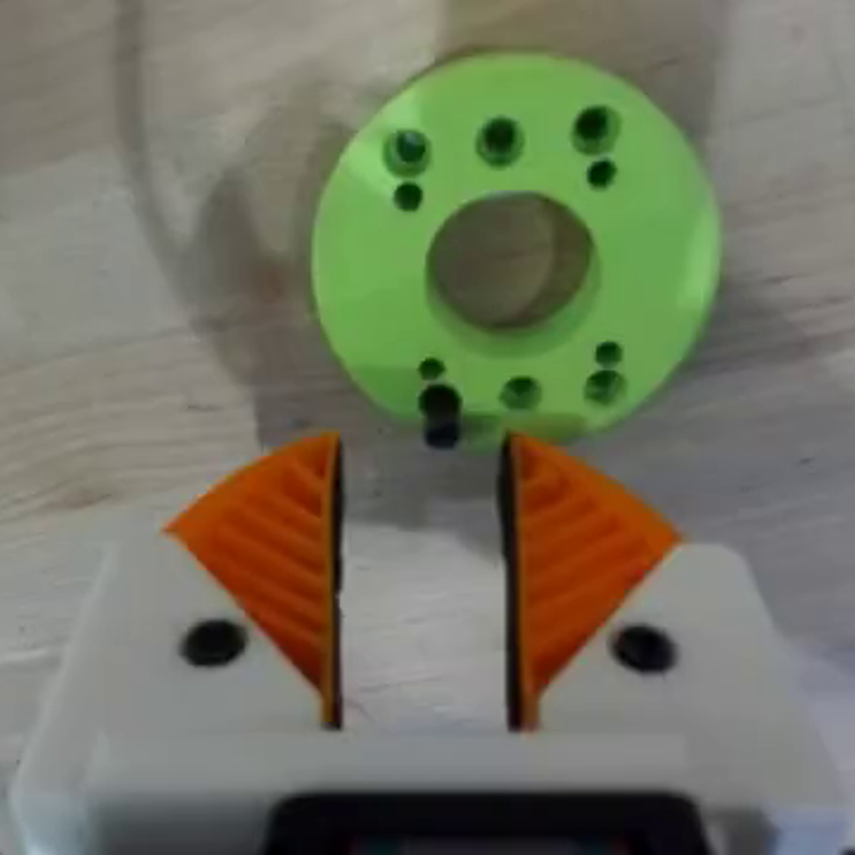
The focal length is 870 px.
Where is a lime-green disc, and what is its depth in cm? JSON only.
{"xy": [516, 122], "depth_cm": 17.4}
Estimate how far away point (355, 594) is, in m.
0.258
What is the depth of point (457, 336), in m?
0.198
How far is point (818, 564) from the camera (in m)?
0.239
